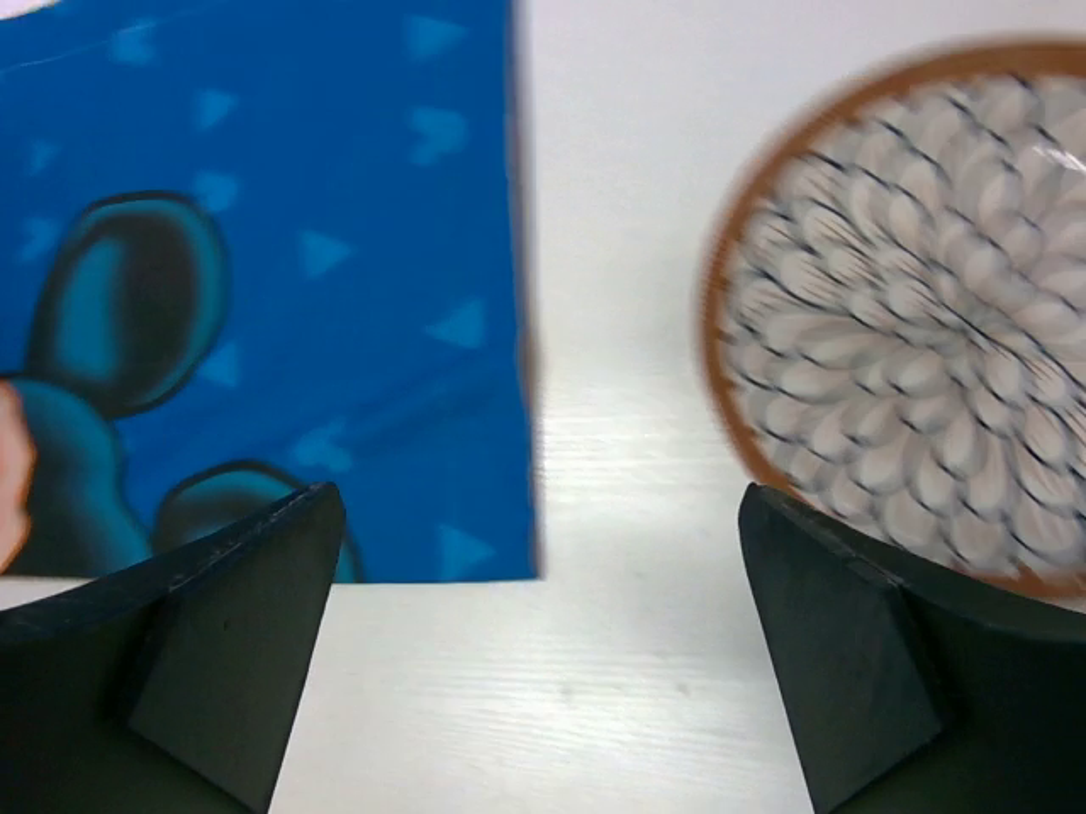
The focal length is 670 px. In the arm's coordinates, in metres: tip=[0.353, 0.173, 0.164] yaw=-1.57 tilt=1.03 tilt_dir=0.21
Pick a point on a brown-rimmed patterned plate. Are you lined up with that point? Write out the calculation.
Brown-rimmed patterned plate: at (917, 323)
Where the gripper would land, going straight down: (660, 497)
Gap right in the picture ~ 0.108 m
Gap up in the picture ~ 0.070 m
Picture right, in the arm's axes = (cos(yaw), sin(yaw)) = (cos(-1.57), sin(-1.57)) = (0.001, -1.000)
Picture up, in the arm's axes = (-sin(yaw), cos(yaw)) = (1.000, 0.001)
Move = gap right * picture right + gap up * picture up = 0.108 * (0.001, -1.000) + 0.070 * (1.000, 0.001) = (0.070, -0.108) m
New position = tip + move = (0.353, 0.173) + (0.070, -0.108) = (0.423, 0.065) m
Length of the move = sqrt(0.070**2 + (-0.108)**2) = 0.129 m
Lined up (within 0.02 m)? 0.129 >= 0.02, so no
